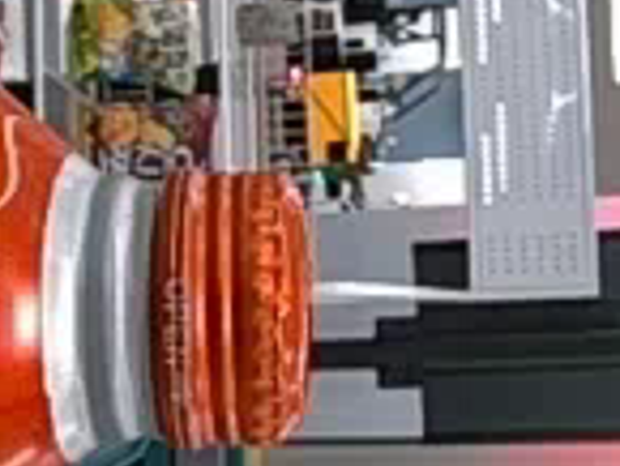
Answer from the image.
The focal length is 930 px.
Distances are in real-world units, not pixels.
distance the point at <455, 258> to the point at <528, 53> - 0.3 metres
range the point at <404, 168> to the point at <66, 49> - 6.7 metres
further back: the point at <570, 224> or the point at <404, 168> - The point at <404, 168>
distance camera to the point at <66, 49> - 1.5 metres
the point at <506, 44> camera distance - 1.5 metres
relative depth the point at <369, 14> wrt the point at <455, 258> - 7.0 metres
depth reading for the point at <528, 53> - 1.5 metres
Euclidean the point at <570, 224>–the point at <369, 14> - 7.3 metres
